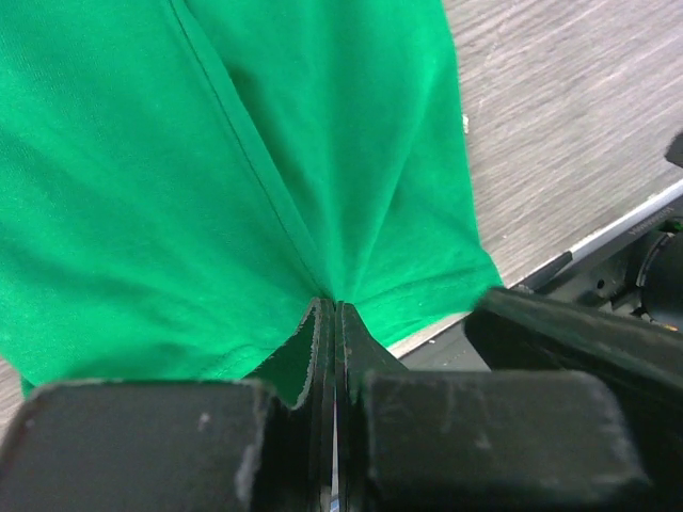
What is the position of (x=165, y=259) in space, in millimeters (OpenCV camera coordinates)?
(-68, 1, 160)

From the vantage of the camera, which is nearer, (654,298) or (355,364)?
(355,364)

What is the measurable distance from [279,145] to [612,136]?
0.188 meters

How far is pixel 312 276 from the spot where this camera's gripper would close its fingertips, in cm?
3.4

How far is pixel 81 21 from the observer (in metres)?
0.134

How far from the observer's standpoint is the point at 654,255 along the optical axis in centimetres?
24.5

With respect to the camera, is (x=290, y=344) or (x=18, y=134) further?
(x=18, y=134)

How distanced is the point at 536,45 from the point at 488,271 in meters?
0.111

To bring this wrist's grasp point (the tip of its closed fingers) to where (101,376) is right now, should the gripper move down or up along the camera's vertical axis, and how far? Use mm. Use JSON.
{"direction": "down", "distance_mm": 28}

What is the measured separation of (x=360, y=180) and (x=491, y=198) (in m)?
0.079

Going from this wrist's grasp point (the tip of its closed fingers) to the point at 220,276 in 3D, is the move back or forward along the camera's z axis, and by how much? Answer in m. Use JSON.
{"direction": "forward", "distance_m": 0.018}

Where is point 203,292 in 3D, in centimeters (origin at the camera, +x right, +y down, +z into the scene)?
(-5.6, 1.4, 16.8)

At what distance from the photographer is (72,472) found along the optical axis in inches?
1.16

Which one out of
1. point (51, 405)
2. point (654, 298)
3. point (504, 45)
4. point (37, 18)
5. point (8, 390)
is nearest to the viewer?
point (51, 405)

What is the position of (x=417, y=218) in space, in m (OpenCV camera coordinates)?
(0.034, -0.018, 0.191)

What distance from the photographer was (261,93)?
155mm

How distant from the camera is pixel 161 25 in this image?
0.141 meters

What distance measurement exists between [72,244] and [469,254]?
0.169 meters

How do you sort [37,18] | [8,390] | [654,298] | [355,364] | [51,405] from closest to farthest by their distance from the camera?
[51,405] → [355,364] → [37,18] → [8,390] → [654,298]

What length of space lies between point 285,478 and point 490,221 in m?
0.194

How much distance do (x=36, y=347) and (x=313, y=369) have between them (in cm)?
12.8

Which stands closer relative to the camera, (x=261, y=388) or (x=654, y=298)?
(x=261, y=388)

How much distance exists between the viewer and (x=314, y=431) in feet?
0.167

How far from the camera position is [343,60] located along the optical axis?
0.162 m

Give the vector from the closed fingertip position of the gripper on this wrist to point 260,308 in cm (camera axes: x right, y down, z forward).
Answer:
(-3.1, 0.3, 2.7)

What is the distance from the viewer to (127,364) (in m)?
0.166

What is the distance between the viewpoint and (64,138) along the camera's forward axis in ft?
0.463
